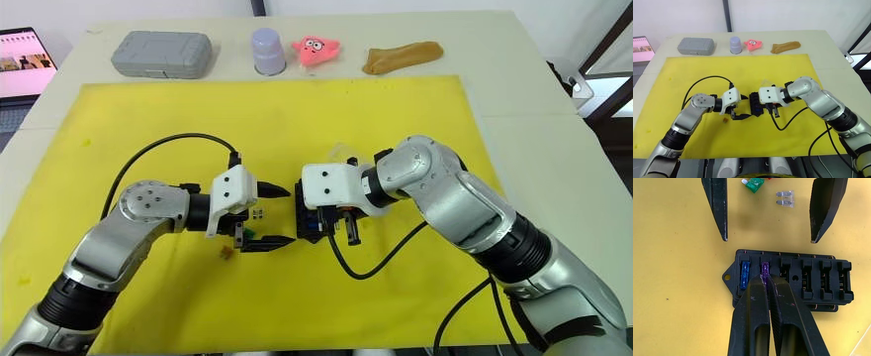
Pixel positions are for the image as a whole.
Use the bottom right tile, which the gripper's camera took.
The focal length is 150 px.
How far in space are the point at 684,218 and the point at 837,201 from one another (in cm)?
13.1

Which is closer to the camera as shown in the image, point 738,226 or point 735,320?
point 735,320

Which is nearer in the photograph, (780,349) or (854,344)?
(780,349)

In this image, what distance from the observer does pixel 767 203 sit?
15.1 centimetres

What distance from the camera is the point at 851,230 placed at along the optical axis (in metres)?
0.15

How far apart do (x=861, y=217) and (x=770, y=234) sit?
0.349ft

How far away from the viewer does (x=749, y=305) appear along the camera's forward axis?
64 millimetres

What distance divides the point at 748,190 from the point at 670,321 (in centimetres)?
14.3

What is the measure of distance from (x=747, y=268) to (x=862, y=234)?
5.23 inches

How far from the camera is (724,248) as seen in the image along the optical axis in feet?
0.45

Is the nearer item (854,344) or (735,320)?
(735,320)

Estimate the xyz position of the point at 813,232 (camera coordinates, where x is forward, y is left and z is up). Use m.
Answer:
(0.123, -0.053, 0.028)

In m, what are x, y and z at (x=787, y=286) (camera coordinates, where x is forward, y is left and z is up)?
(0.077, -0.019, -0.011)

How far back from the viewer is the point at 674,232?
0.14 m

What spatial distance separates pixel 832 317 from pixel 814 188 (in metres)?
0.12

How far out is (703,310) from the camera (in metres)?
0.12

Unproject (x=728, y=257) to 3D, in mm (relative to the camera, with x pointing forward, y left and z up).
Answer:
(134, 21, 8)

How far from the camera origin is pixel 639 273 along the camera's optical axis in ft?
0.41

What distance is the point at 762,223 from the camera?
0.14 meters

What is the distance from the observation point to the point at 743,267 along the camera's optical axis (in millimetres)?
116

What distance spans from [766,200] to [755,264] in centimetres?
7.5
